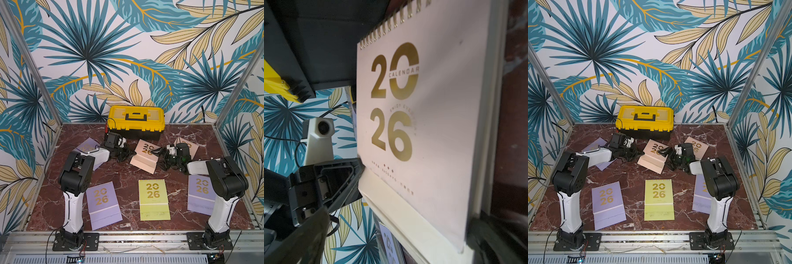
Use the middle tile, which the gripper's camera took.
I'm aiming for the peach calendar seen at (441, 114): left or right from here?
Right.
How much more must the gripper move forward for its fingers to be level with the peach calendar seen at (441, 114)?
2.4 cm forward.
